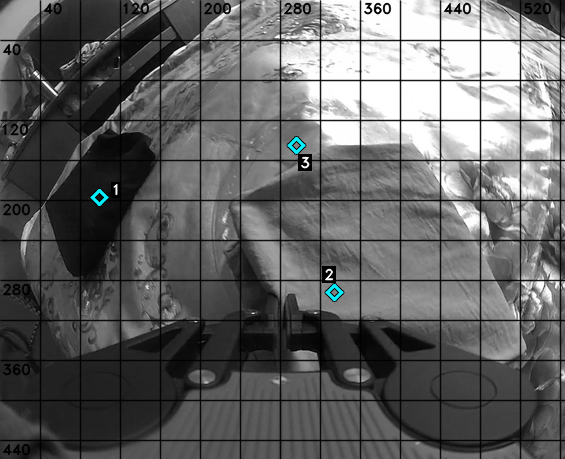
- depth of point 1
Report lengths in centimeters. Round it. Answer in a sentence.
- Its depth is about 34 cm.
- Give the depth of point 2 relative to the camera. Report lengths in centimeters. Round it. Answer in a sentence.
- I'd estimate 14 cm.
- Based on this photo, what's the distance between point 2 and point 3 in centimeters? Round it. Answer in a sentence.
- I get 20 cm.
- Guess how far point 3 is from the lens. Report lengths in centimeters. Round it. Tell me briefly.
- Roughly 29 cm from the viewpoint.
